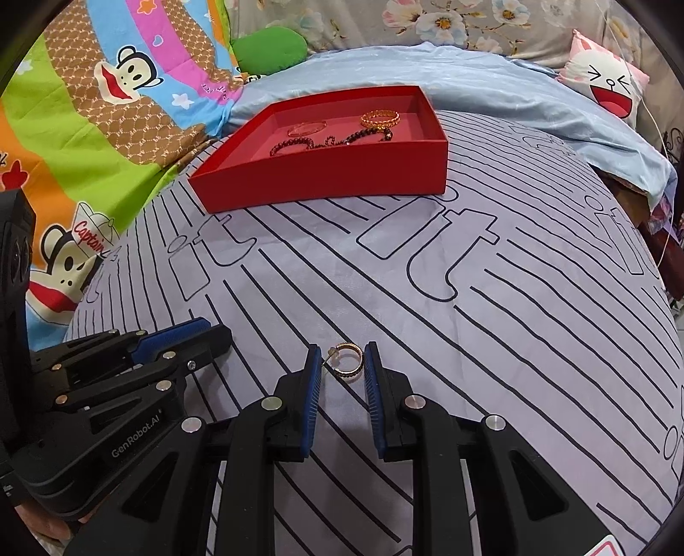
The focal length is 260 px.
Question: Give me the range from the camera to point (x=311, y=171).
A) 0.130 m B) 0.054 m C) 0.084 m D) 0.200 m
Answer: D

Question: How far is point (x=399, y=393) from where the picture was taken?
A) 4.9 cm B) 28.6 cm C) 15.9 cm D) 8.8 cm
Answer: D

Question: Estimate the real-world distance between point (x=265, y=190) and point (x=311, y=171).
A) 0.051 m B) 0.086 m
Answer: A

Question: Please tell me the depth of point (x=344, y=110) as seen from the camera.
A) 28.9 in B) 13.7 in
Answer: B

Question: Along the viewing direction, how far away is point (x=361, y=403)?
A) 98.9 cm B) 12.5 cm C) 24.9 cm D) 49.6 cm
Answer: B

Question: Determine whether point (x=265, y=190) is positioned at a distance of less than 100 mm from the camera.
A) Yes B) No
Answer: B

